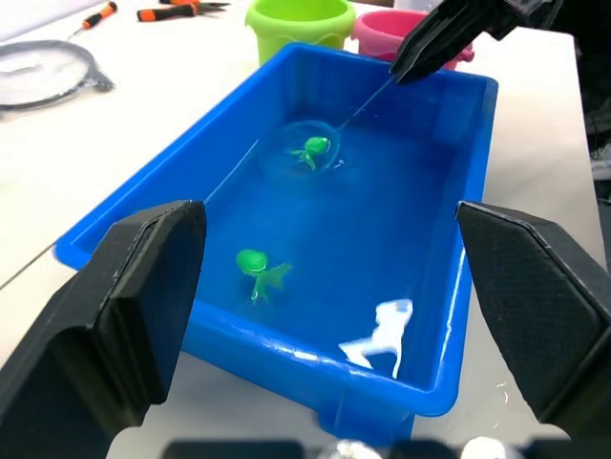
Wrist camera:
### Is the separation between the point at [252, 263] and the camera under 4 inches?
no

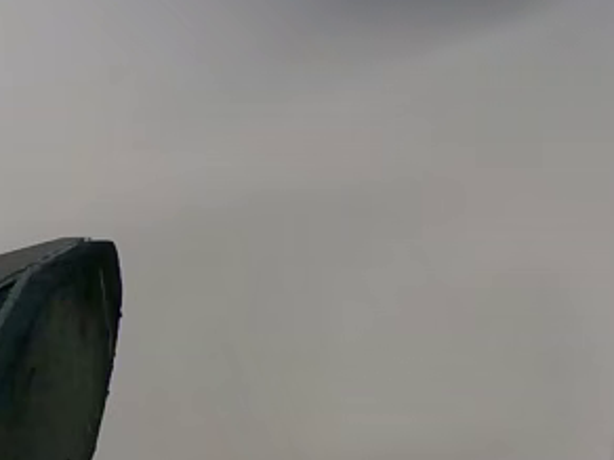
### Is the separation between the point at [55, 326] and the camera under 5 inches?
yes

